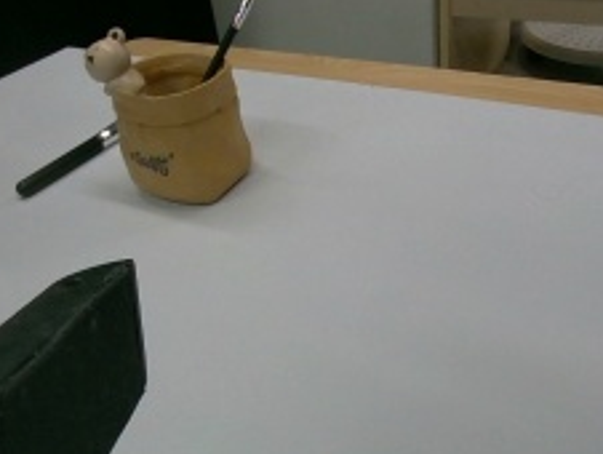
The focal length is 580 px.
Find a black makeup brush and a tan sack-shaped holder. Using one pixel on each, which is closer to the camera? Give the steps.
Black makeup brush: pixel (65, 164), depth ≈ 43.1 cm
Tan sack-shaped holder: pixel (180, 129), depth ≈ 34.3 cm
Depths: 34.3 < 43.1
Answer: tan sack-shaped holder
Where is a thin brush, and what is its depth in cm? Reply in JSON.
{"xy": [236, 22], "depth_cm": 35.9}
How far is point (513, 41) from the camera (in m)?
2.057
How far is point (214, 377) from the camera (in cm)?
26.3
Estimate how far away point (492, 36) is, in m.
1.842
